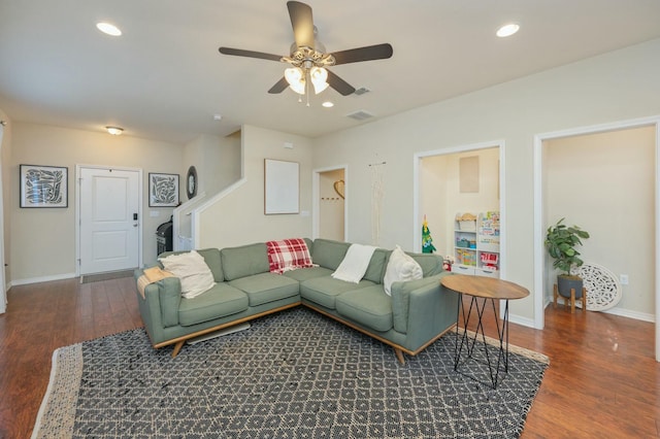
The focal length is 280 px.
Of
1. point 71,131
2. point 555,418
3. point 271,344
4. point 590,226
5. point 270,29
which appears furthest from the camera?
point 71,131

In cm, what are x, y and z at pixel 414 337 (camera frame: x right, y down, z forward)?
(67, 94, 222)

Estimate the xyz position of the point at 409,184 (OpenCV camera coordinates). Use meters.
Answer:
(1.16, -0.50, 4.02)

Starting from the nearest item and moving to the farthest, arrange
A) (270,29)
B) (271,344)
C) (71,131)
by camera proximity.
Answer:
(270,29) < (271,344) < (71,131)

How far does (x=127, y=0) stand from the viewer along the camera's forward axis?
1.84m

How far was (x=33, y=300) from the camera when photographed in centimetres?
382

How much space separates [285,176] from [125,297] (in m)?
3.09

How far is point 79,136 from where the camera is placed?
506cm

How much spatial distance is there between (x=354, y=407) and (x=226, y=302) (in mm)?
1525

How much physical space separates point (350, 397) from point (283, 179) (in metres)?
3.92

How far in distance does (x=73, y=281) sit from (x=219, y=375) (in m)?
4.42

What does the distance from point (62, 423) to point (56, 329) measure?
1.86 m

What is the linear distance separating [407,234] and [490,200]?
1.88 meters

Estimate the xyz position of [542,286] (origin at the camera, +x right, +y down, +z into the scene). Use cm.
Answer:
(231, 73, 301)

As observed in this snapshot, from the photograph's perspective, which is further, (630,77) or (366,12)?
(630,77)

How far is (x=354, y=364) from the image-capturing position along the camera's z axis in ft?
7.47

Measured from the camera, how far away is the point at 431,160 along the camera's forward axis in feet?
15.9

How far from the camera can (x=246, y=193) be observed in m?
4.74

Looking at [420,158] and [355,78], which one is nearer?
[355,78]

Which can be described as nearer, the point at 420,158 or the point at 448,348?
the point at 448,348

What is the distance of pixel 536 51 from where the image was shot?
2.47 meters

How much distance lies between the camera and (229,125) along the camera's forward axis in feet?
15.5

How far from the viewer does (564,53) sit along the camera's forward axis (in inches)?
98.9
